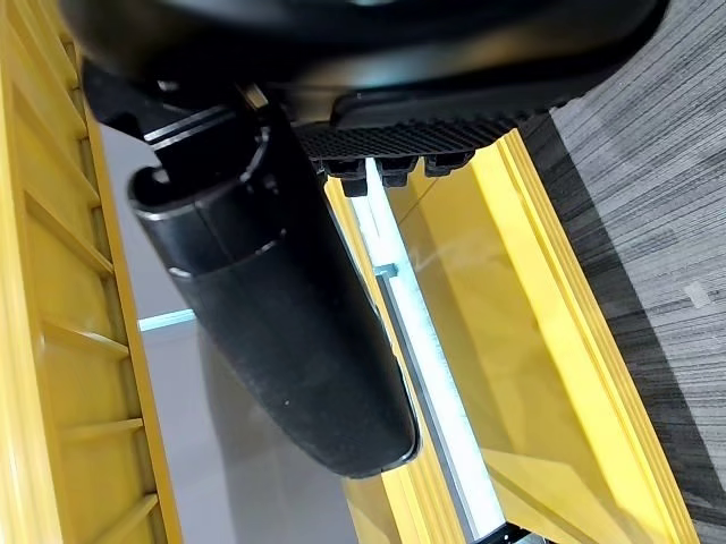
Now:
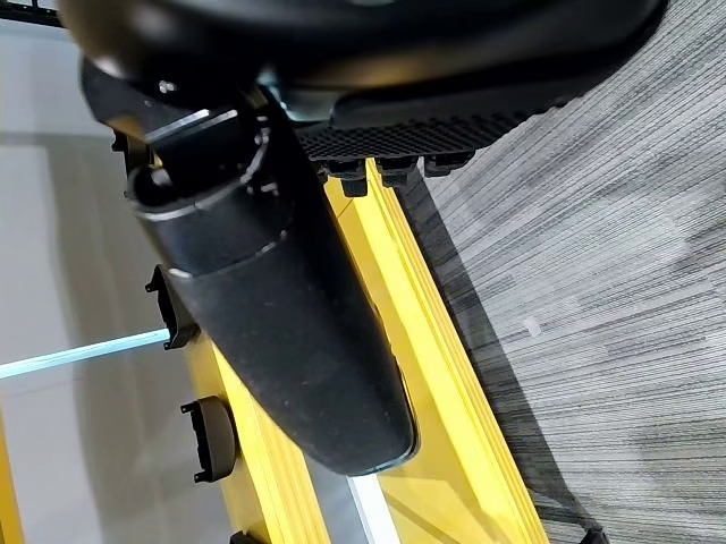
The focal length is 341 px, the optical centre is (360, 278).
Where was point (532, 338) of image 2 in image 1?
[695, 309]
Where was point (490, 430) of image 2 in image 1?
[636, 414]
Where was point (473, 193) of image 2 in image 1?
[622, 127]
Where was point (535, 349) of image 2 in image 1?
[698, 323]
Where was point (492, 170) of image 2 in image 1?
[653, 95]
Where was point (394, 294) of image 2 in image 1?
[512, 254]
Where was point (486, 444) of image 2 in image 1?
[629, 431]
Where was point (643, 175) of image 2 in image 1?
out of view
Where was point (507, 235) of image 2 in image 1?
[670, 178]
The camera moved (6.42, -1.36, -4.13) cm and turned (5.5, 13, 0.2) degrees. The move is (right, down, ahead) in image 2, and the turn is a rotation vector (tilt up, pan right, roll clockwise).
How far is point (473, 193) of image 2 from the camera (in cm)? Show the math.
In image 1: (622, 127)
Lens distortion: small
Without the rotation = (622, 127) rotated by (-5.5, -13, -0.2) degrees = (509, 180)
Disparity in x = 509 − 473 = 36 px
Pixels from centre = 509 − 360 = 149 px
Depth = (focal length × move right − pixels from centre × move ahead) / disparity = (341 × 6.42 − 149 × (-4.13)) / 36 = (2189.22 − (-615.37)) / 36 = 2804.59 / 36 = 77.9 cm
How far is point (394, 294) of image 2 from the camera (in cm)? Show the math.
In image 1: (512, 254)
Lens distortion: small
Without the rotation = (512, 254) rotated by (-5.5, -13, -0.2) degrees = (426, 287)
Disparity in x = 426 − 394 = 32 px
Pixels from centre = 426 − 360 = 66 px
Depth = (focal length × move right − pixels from centre × move ahead) / disparity = (341 × 6.42 − 66 × (-4.13)) / 32 = (2189.22 − (-272.58)) / 32 = 2461.8 / 32 = 76.9 cm
